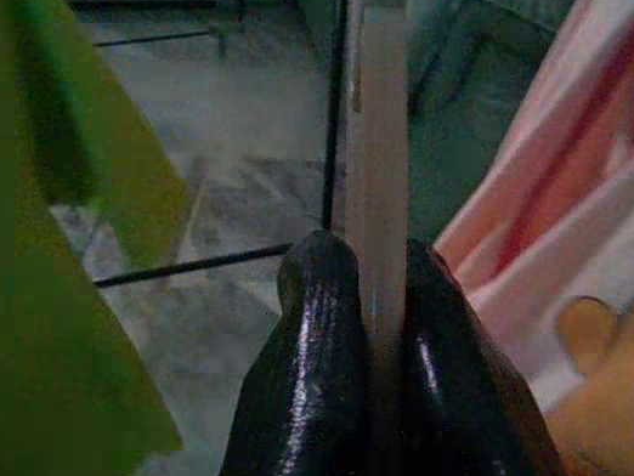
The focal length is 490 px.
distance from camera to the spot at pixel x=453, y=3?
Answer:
620 mm
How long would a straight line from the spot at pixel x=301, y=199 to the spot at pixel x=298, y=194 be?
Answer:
13 mm
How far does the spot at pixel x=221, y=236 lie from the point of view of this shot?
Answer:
930 mm
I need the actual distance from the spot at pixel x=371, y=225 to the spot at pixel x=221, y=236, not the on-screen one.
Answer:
880 mm
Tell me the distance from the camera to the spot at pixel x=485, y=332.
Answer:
69 mm
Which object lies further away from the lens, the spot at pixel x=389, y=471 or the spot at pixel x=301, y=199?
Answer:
The spot at pixel x=301, y=199
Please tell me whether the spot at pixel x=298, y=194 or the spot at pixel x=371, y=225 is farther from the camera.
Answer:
The spot at pixel x=298, y=194
